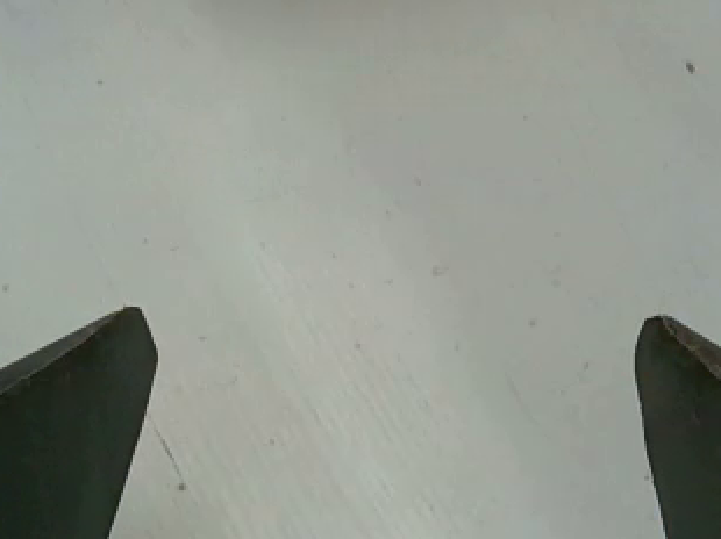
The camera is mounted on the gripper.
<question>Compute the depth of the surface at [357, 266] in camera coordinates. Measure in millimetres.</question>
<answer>It's about 366mm away.</answer>
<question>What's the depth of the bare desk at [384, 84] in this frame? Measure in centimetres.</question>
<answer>About 39.6cm from the camera.</answer>
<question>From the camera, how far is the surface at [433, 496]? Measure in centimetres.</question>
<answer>The camera is 34.8cm from the surface at [433, 496].</answer>
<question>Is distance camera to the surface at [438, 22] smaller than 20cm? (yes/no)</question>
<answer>No</answer>
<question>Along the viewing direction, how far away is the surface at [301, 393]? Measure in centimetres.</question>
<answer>The depth is 34.2cm.</answer>
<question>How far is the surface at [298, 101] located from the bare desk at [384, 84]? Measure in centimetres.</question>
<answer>4.1cm</answer>
